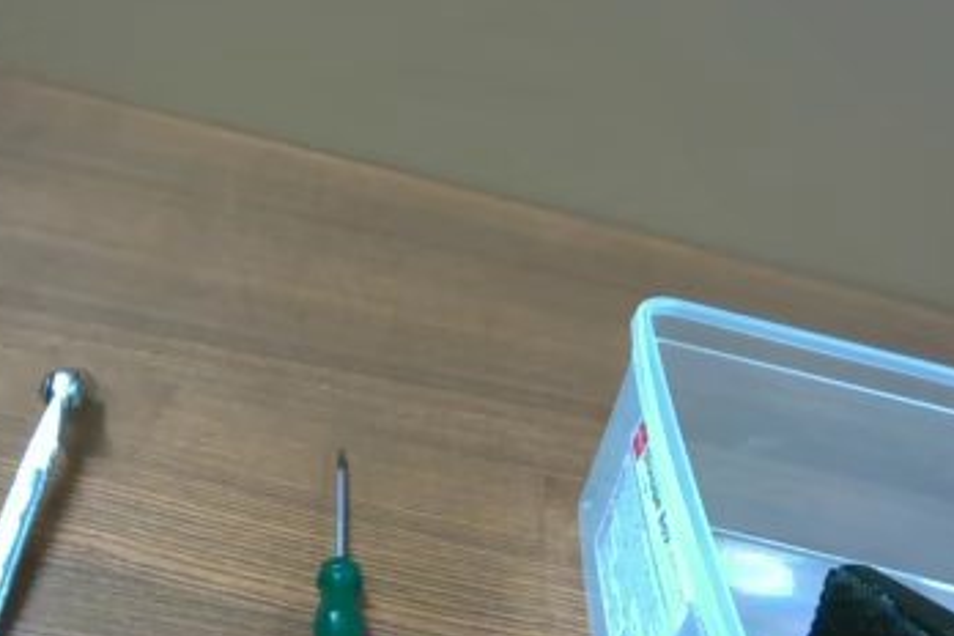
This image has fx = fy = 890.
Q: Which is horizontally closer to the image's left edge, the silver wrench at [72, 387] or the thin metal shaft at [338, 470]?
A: the silver wrench
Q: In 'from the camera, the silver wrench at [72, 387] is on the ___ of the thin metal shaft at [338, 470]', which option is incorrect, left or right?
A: right
